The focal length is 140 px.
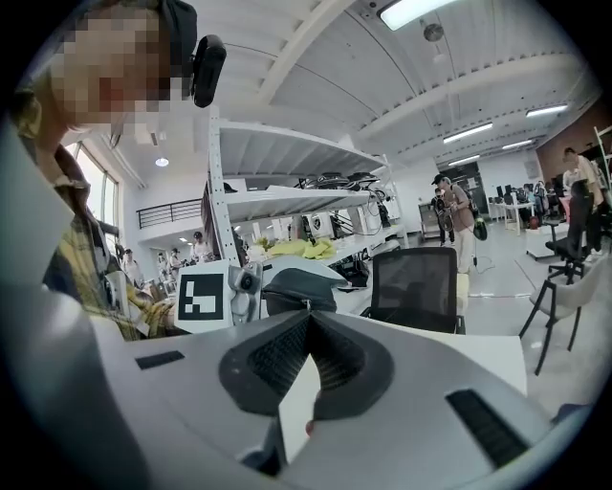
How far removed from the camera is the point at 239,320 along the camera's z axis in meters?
0.135

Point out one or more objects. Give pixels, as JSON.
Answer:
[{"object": "case", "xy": [298, 286]}]

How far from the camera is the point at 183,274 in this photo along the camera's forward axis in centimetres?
13.3
